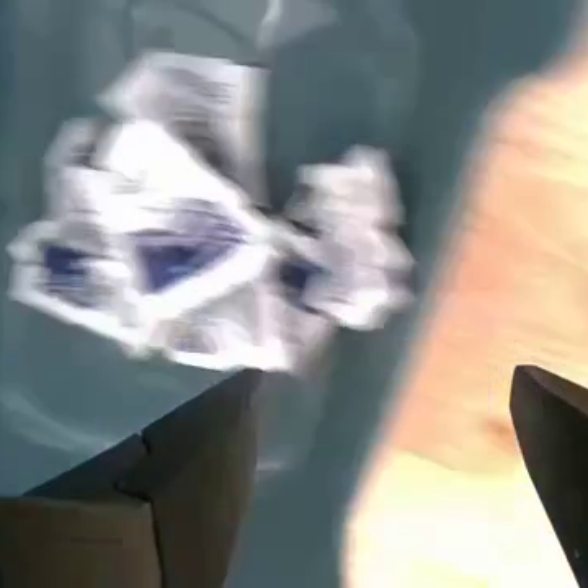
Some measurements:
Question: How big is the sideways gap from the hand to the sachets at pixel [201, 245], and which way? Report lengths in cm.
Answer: 5.0 centimeters left

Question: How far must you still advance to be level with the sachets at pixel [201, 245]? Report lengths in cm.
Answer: 5.4 centimeters

